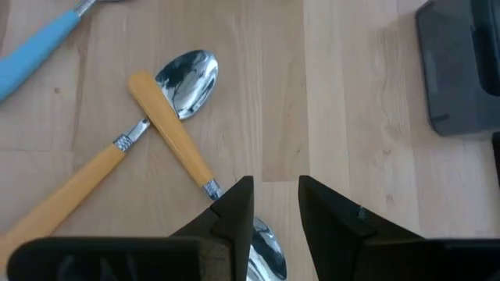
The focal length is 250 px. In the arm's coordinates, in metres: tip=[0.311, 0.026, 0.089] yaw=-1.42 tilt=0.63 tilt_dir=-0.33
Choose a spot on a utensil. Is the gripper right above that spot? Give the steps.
Utensil: pixel (183, 70)
Spot straight below the gripper: (225, 187)
Gap right in the picture ≈ -0.039 m
Gap up in the picture ≈ 0.086 m
Picture right, in the arm's axes = (cos(yaw), sin(yaw)) = (cos(-1.42), sin(-1.42)) = (0.150, -0.989)
Picture up, in the arm's axes = (-sin(yaw), cos(yaw)) = (0.989, 0.150)
Move = gap right · picture right + gap up · picture up = -0.039 · (0.150, -0.989) + 0.086 · (0.989, 0.150) = (0.079, 0.051) m
Target = tip + move = (0.311, 0.026) + (0.079, 0.051) = (0.390, 0.077) m
Distance to move = √(0.079² + 0.051²) = 0.094 m
Lined up (within 0.02 m)? 0.094 ≥ 0.02, so no
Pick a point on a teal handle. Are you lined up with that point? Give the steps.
Teal handle: pixel (21, 62)
Spot straight below the gripper: (225, 187)
Gap right in the picture ≈ -0.140 m
Gap up in the picture ≈ 0.078 m
Picture right, in the arm's axes = (cos(yaw), sin(yaw)) = (cos(-1.42), sin(-1.42)) = (0.150, -0.989)
Picture up, in the arm's axes = (-sin(yaw), cos(yaw)) = (0.989, 0.150)
Move = gap right · picture right + gap up · picture up = -0.140 · (0.150, -0.989) + 0.078 · (0.989, 0.150) = (0.056, 0.150) m
Target = tip + move = (0.311, 0.026) + (0.056, 0.150) = (0.367, 0.176) m
Distance to move = √(0.056² + 0.150²) = 0.160 m
Lined up (within 0.02 m)? 0.160 ≥ 0.02, so no
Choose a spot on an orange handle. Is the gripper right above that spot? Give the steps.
Orange handle: pixel (143, 86)
Spot straight below the gripper: (225, 187)
Gap right in the picture ≈ -0.066 m
Gap up in the picture ≈ 0.072 m
Picture right, in the arm's axes = (cos(yaw), sin(yaw)) = (cos(-1.42), sin(-1.42)) = (0.150, -0.989)
Picture up, in the arm's axes = (-sin(yaw), cos(yaw)) = (0.989, 0.150)
Move = gap right · picture right + gap up · picture up = -0.066 · (0.150, -0.989) + 0.072 · (0.989, 0.150) = (0.061, 0.076) m
Target = tip + move = (0.311, 0.026) + (0.061, 0.076) = (0.372, 0.102) m
Distance to move = √(0.061² + 0.076²) = 0.097 m
Lined up (within 0.02 m)? 0.097 ≥ 0.02, so no
